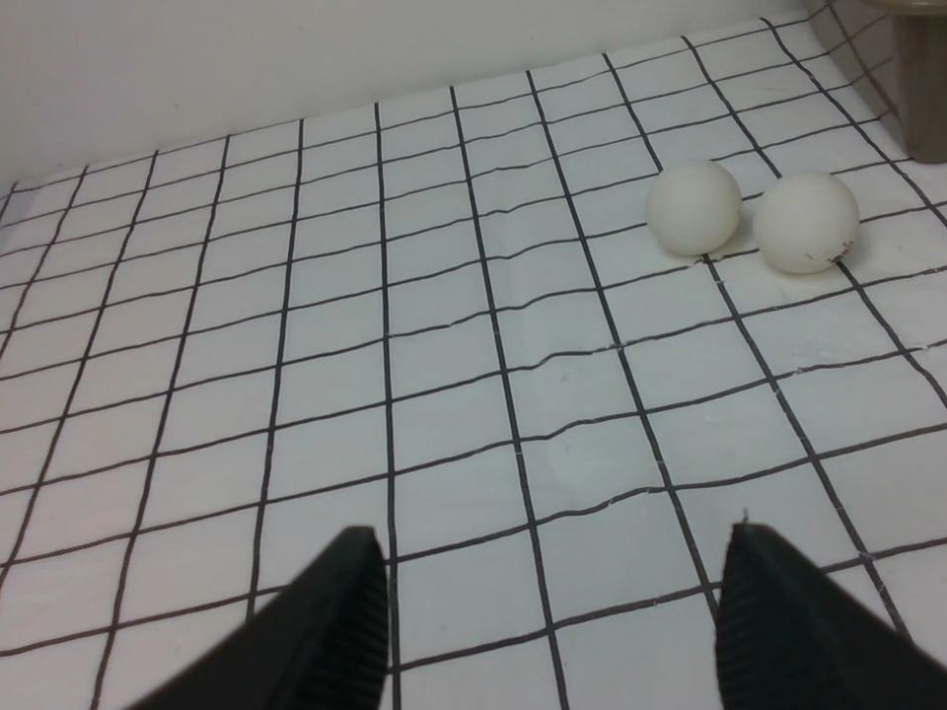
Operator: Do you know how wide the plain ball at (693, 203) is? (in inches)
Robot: I'd put it at 1.6 in.
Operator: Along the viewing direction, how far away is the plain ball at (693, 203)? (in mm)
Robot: About 372 mm.
